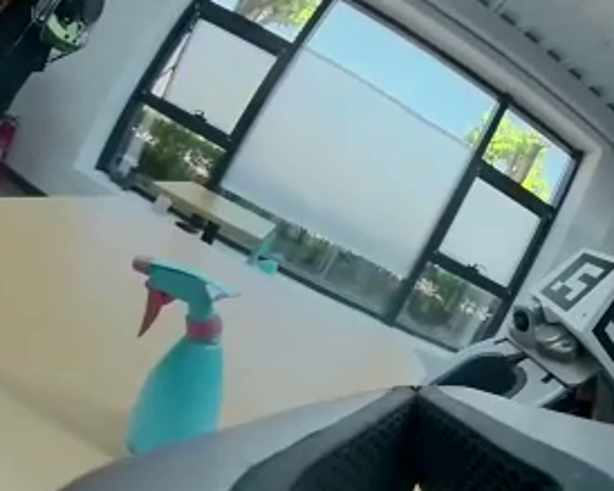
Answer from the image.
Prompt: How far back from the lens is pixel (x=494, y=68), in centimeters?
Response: 211.5 centimeters from the camera.

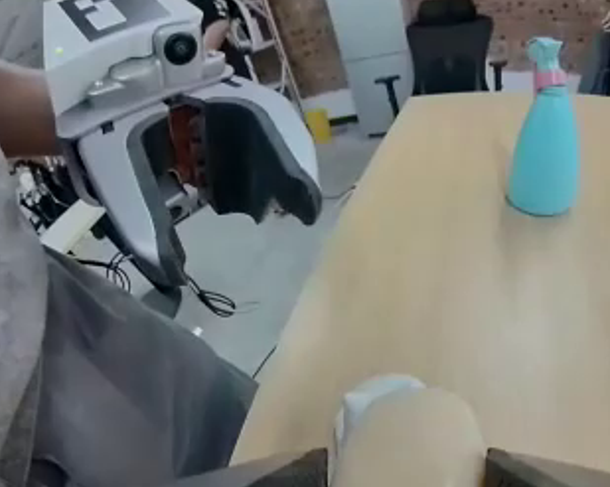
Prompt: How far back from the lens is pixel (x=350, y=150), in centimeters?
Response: 271.0 centimeters from the camera.

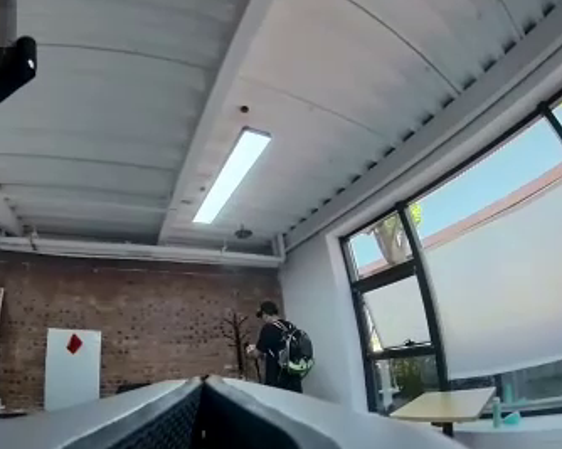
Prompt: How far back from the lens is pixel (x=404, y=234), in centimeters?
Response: 277.6 centimeters from the camera.

